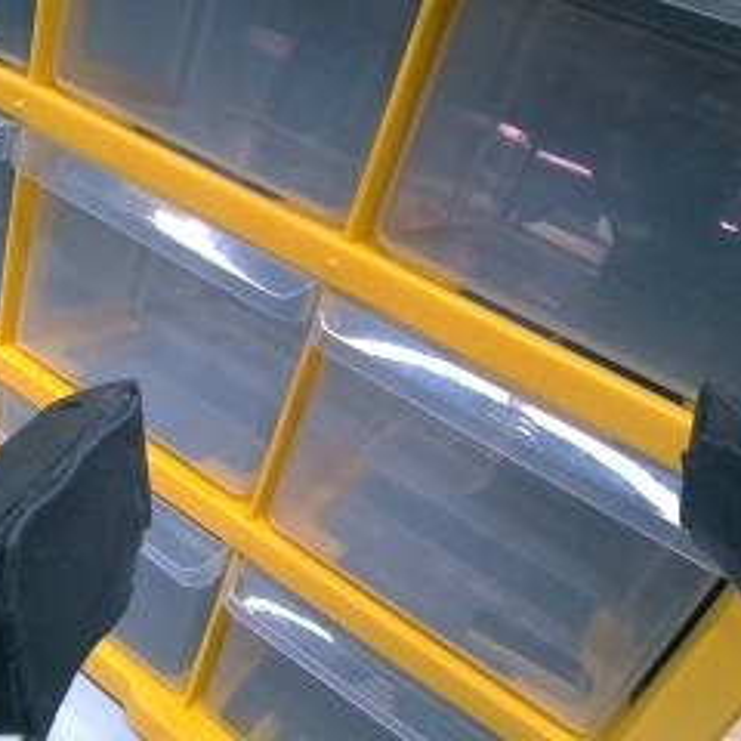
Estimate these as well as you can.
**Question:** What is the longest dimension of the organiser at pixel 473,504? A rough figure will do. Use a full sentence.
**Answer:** Measured along its longest side, the organiser at pixel 473,504 is about 4 inches.

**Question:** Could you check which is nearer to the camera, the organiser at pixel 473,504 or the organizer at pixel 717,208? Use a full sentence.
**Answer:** Of the organiser at pixel 473,504 and the organizer at pixel 717,208, the camera is closer to the organizer.

